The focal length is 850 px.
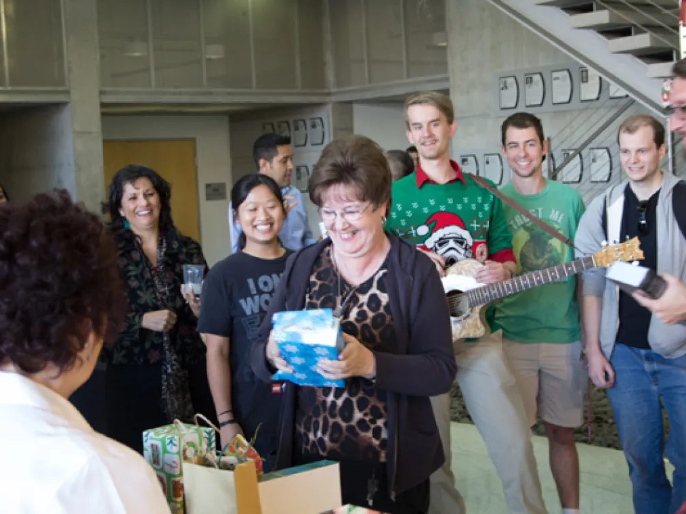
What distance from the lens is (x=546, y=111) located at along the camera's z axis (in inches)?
420

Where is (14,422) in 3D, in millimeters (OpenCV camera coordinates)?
(-497, 250, 1293)

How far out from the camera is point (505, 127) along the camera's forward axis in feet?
14.0

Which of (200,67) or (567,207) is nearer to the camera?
(567,207)

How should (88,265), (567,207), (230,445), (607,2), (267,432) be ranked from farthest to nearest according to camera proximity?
(607,2), (567,207), (267,432), (230,445), (88,265)

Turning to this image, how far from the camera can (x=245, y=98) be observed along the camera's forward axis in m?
13.1

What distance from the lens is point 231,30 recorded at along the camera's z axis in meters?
13.0

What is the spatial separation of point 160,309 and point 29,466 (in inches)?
107

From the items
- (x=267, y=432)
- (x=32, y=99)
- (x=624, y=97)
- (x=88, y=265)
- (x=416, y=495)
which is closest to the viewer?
(x=88, y=265)

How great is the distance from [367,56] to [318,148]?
170cm

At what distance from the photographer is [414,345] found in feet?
7.99

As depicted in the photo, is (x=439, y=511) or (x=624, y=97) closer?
(x=439, y=511)

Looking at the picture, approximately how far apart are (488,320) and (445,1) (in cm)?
889

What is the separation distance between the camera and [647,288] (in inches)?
103

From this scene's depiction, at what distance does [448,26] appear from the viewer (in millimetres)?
11785

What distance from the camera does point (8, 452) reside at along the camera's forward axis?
127cm

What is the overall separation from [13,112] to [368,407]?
472 inches

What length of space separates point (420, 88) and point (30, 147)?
582 centimetres

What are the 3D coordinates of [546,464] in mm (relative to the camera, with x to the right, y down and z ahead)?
(1236, 1267, 5136)

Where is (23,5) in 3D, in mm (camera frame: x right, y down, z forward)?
(-4257, -3361, 11386)

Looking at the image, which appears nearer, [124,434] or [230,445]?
[230,445]

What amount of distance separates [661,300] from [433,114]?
1.53 meters

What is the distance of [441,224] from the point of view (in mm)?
3744
